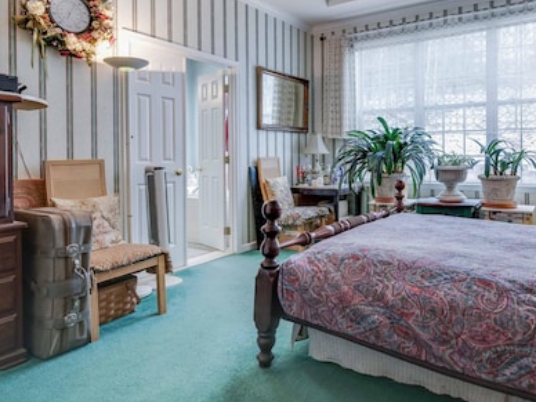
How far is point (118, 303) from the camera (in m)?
2.520
